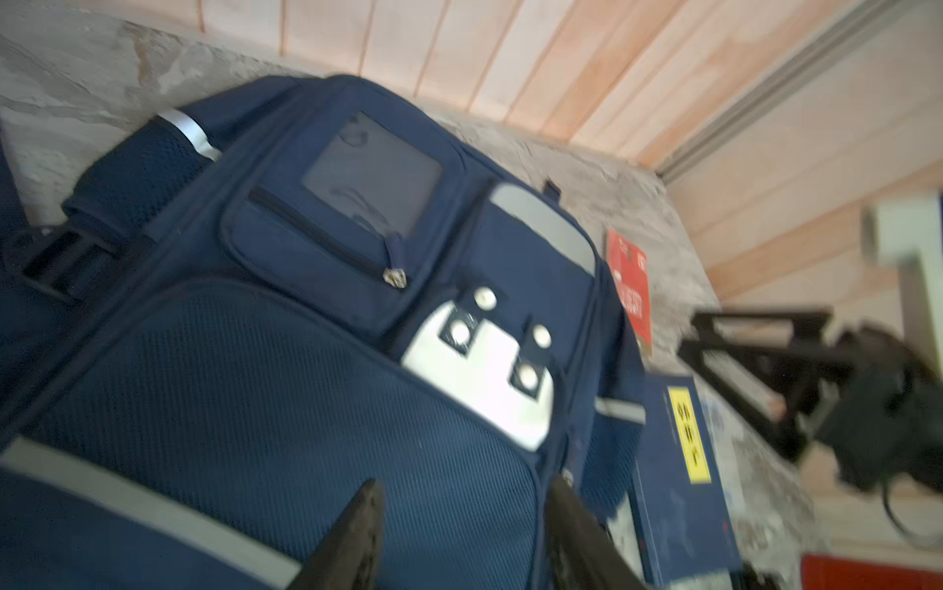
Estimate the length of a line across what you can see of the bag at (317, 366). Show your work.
Actual size ≈ 28.8 cm
Endpoints: (280, 558), (372, 83)
Size in the image = √((372 − 280)² + (558 − 83)²) = 484 px
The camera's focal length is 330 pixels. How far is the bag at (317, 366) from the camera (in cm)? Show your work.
Distance from the camera = focal length × actual size ÷ size in the image = 330 × 28.8 ÷ 484 = 19.6 cm
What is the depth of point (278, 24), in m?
0.318
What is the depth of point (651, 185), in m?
0.623
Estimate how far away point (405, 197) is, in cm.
24.7
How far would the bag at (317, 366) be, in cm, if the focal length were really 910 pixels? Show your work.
Distance from the camera = focal length × actual size ÷ size in the image = 910 × 28.8 ÷ 484 = 54.1 cm
